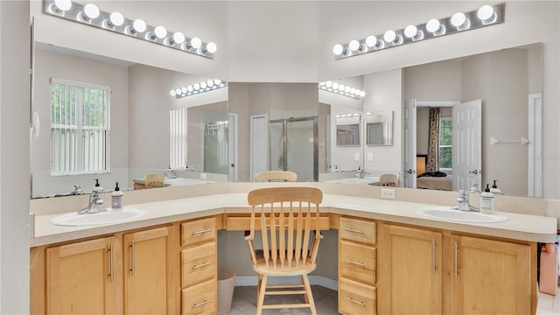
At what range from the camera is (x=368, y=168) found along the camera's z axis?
8.43 ft

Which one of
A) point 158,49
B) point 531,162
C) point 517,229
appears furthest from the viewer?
point 158,49

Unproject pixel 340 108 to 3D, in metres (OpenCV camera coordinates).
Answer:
(0.51, -0.42, 2.71)

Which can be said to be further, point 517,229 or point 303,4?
point 303,4

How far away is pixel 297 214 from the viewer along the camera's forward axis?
213 cm

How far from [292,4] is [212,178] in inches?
64.8

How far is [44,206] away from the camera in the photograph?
1.81 m

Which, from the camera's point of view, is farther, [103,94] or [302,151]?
[302,151]

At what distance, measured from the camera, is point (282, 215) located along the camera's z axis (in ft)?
6.49

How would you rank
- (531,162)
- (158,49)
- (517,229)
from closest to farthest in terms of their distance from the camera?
1. (517,229)
2. (531,162)
3. (158,49)

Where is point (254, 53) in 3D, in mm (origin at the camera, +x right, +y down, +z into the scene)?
(-227, -911, 2822)

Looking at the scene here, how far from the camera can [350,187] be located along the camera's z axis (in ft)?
8.72

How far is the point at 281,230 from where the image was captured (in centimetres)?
197

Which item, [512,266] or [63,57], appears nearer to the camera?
[512,266]

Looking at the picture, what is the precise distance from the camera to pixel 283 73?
2814 millimetres

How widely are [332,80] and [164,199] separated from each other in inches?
66.1

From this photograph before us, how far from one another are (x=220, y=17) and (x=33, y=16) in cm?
138

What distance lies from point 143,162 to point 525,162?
96.9 inches

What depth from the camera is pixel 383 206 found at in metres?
2.17

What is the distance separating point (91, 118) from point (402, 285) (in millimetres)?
2173

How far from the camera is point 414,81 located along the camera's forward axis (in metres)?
2.35

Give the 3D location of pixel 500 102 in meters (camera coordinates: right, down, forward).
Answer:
(1.38, -0.34, 2.01)

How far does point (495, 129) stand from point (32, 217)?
8.35ft
